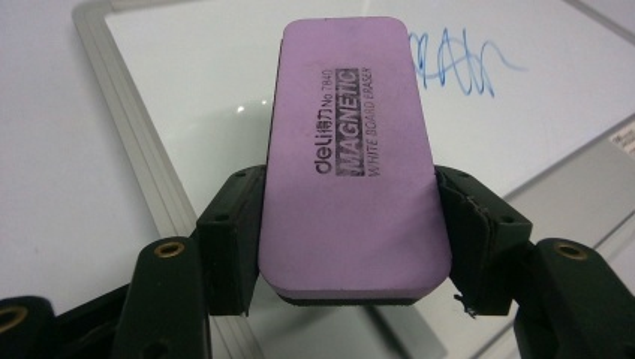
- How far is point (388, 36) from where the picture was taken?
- The camera's distance to point (388, 36) comes out to 12.5 cm.
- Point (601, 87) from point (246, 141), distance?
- The vector from point (601, 87) to point (246, 141) has a length of 28.9 cm.
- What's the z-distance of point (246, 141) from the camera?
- Point (246, 141) has a depth from the camera of 18.0 cm.
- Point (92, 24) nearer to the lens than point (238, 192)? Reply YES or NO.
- NO
